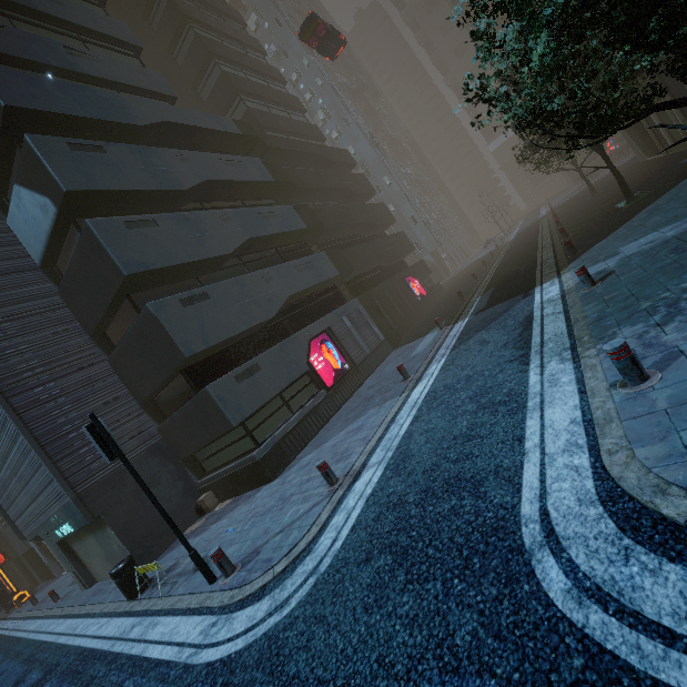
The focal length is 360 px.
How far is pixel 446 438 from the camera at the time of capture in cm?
623

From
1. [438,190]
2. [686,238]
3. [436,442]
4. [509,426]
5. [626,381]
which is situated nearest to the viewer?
[626,381]

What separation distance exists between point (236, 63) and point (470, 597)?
33.7 m

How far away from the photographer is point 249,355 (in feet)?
45.9

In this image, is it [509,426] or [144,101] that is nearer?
[509,426]

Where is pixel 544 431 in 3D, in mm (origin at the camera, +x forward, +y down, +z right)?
(4684, 1149, 2638)

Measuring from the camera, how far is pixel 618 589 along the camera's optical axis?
2.53 m

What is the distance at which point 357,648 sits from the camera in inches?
137

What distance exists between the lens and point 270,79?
29.4m

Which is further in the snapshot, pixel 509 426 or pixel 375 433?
pixel 375 433

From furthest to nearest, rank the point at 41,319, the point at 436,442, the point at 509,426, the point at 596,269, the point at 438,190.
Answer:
the point at 438,190, the point at 41,319, the point at 596,269, the point at 436,442, the point at 509,426

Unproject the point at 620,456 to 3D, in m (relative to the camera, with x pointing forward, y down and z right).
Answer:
(3.51, 1.11, 2.73)

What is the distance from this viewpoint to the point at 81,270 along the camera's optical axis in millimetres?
11454

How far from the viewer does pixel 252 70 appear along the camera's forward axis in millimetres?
27507

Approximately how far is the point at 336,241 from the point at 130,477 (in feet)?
60.5

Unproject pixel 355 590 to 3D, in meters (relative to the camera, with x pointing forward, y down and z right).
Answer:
(4.23, 2.93, 0.14)

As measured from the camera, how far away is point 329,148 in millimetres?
27898

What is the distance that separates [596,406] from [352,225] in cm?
2238

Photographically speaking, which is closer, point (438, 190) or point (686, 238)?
point (686, 238)

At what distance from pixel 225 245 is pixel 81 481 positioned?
9216 mm

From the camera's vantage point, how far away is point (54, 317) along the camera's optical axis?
12.3 m

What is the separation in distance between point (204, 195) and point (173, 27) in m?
18.2

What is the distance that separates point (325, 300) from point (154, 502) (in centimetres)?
1398
